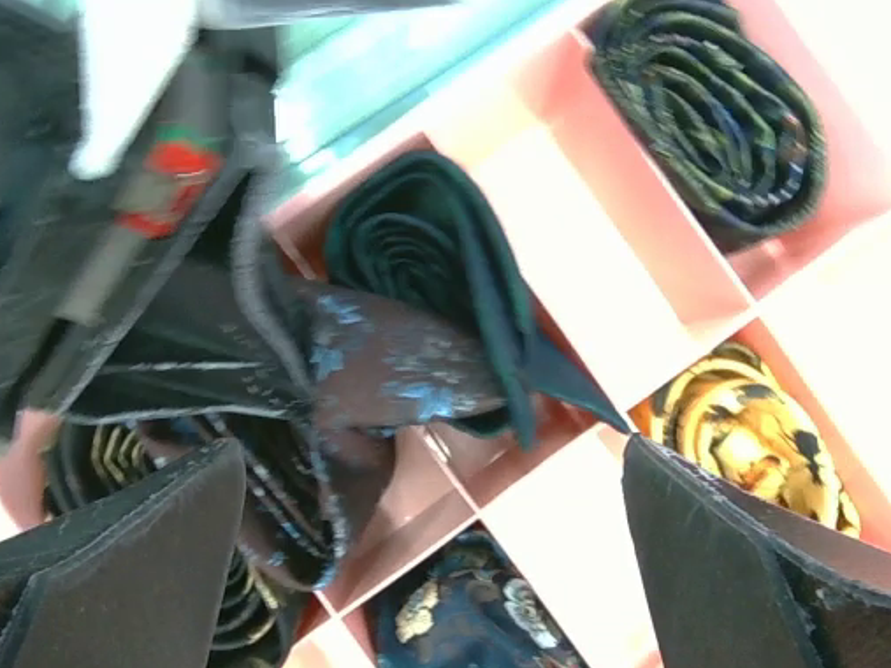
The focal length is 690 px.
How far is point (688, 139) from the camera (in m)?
0.262
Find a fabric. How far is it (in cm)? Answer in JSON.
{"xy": [730, 127], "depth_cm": 25.5}
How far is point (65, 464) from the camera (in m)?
0.228
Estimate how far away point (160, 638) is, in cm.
10.5
